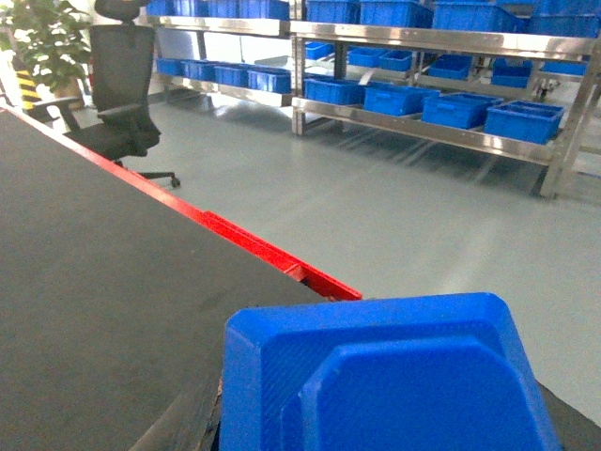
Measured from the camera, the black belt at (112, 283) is 0.499m away.
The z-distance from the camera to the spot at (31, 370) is 0.381m.
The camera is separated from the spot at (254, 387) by 0.064m.
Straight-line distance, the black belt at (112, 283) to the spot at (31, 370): 0.140m.
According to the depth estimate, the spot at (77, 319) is 0.442m from the camera.
